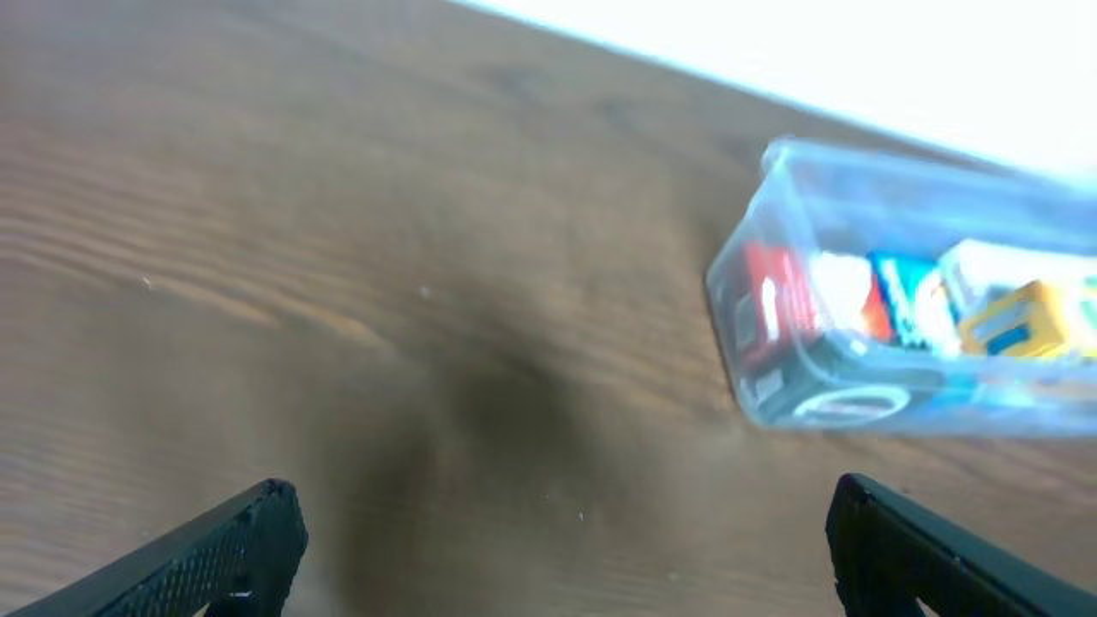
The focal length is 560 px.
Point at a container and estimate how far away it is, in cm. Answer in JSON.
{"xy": [835, 311], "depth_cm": 24.1}
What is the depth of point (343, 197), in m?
0.328
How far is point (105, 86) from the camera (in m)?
0.331
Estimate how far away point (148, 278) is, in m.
0.271
